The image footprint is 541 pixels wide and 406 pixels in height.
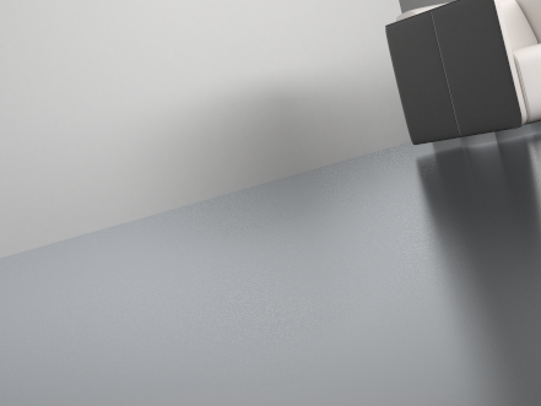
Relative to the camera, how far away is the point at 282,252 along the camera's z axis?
2.38m

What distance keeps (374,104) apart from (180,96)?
1809mm

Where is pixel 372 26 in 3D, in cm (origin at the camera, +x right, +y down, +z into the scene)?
(69, -119, 720)

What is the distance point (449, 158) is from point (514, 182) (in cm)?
164

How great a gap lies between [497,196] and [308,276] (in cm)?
74

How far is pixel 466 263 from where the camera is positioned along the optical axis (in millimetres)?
1634

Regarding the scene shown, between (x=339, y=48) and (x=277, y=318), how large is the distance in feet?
17.9

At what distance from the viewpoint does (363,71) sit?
7039 millimetres

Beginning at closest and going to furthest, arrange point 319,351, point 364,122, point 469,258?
point 319,351 < point 469,258 < point 364,122

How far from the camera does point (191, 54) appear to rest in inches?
228

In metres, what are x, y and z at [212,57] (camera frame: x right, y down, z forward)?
(-0.32, -0.80, 5.93)

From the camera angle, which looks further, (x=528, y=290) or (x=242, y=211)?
(x=242, y=211)

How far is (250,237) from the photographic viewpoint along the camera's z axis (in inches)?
115

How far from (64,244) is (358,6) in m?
3.23

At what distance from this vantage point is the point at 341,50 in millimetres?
6881

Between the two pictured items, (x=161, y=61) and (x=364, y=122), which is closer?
(x=161, y=61)

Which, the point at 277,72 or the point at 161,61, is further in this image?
the point at 277,72

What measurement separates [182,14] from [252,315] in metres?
4.34

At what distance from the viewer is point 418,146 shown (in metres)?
6.24

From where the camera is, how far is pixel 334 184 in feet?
14.5

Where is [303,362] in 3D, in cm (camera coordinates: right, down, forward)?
(4, 17, 122)

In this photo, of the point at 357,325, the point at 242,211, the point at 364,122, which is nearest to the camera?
the point at 357,325

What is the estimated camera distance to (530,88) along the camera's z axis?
460cm
